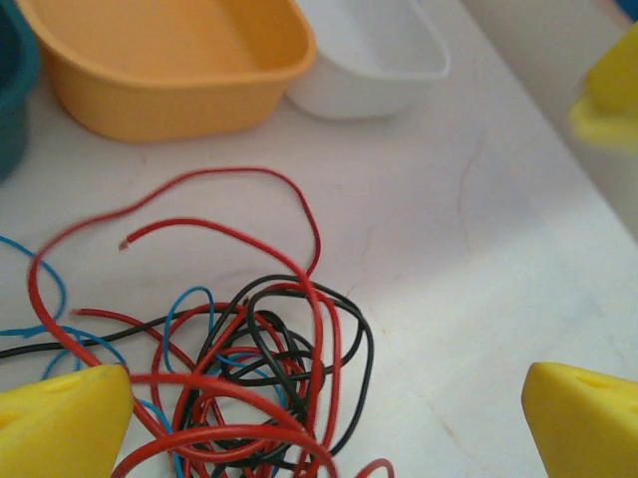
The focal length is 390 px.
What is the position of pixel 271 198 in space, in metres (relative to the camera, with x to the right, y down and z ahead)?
(-0.033, -0.028, 0.272)

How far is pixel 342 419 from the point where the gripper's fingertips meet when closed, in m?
0.15

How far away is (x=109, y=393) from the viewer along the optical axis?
0.09 meters

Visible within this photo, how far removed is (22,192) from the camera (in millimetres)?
201

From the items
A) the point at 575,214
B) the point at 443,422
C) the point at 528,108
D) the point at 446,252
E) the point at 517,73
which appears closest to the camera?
the point at 443,422

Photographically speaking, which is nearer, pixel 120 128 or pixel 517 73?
pixel 120 128

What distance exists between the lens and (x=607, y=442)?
0.07 meters

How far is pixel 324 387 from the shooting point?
227mm

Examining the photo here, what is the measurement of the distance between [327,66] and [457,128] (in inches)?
8.35

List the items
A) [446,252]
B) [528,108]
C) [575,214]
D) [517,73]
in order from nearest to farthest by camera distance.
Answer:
[446,252] < [575,214] < [528,108] < [517,73]

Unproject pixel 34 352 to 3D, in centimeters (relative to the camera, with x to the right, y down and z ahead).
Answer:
(-12.8, 5.1, 17.4)

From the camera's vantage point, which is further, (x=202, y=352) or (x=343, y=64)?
(x=343, y=64)

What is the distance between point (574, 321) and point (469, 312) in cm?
13.7

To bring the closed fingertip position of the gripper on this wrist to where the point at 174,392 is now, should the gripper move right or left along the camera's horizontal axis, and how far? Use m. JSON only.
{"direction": "left", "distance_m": 0.072}

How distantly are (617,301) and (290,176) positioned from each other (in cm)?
38.2

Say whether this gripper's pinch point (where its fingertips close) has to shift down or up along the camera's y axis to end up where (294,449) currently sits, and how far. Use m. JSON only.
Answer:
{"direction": "down", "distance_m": 0.076}

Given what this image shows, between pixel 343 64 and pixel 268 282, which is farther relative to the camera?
pixel 343 64

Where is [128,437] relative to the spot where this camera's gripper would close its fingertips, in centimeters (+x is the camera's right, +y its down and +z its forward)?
(-8.8, 5.5, 8.1)

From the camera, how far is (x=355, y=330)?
25.4 cm

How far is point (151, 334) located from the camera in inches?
7.76

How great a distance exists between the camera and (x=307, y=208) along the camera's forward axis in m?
0.28

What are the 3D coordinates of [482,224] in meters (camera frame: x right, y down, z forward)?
(0.155, -0.013, 0.370)

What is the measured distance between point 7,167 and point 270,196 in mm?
145

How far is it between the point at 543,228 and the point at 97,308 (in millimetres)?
417

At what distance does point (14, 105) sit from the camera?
156 mm

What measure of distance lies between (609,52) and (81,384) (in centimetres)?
16.0

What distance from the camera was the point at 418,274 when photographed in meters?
0.30
